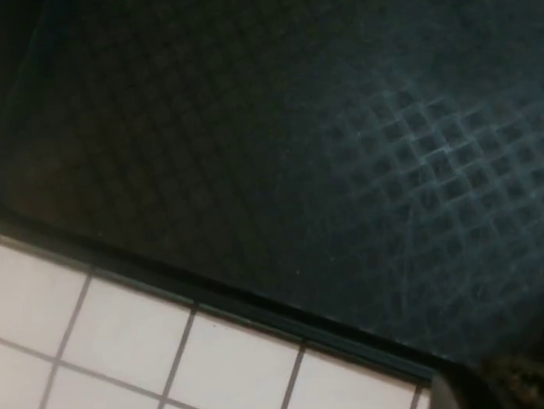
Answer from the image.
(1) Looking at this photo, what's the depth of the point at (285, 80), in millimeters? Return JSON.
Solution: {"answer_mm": 316}
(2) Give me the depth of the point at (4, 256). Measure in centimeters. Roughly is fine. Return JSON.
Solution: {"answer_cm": 31}
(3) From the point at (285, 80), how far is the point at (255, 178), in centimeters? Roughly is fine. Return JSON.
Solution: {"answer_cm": 5}
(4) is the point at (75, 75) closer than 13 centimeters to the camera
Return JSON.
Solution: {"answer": false}
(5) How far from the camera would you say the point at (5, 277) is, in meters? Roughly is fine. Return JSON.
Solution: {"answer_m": 0.31}
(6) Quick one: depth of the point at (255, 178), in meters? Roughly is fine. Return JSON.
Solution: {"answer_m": 0.31}
